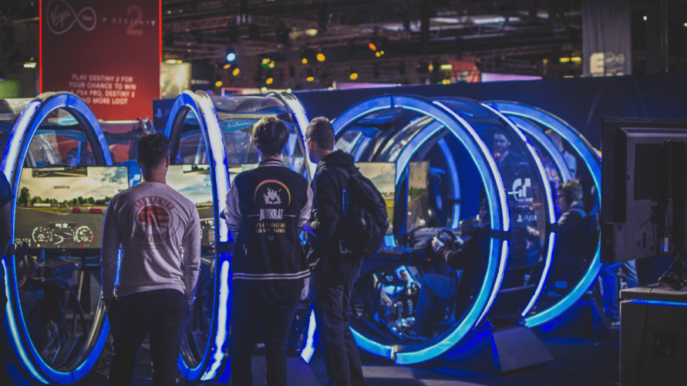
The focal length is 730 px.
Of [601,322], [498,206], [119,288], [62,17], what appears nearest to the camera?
[119,288]

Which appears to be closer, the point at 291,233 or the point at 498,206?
the point at 291,233

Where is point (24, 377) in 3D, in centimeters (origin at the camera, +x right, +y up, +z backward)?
(-209, -121, -473)

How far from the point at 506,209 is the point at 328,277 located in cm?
199

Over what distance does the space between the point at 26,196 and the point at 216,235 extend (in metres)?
1.51

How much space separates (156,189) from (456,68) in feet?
72.6

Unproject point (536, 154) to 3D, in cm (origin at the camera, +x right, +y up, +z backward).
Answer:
(181, 36, -683)

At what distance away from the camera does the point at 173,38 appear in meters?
22.7

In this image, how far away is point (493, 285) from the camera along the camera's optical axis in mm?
5546

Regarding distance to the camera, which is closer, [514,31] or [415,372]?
[415,372]

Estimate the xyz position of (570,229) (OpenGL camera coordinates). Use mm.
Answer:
(2193, -349, -7043)

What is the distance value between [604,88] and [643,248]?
5.94 meters

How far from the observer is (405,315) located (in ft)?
23.4

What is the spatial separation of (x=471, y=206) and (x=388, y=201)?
3.96m

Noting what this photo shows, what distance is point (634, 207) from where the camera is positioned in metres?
3.43

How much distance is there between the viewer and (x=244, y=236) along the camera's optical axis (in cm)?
385

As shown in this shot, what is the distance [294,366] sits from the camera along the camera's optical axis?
4.82 metres

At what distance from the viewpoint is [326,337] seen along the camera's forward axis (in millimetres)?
4227

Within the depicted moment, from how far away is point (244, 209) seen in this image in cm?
385

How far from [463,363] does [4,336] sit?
341 cm

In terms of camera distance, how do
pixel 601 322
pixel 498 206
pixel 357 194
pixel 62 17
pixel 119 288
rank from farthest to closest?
pixel 62 17
pixel 601 322
pixel 498 206
pixel 357 194
pixel 119 288

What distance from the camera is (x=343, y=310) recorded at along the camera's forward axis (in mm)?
4302
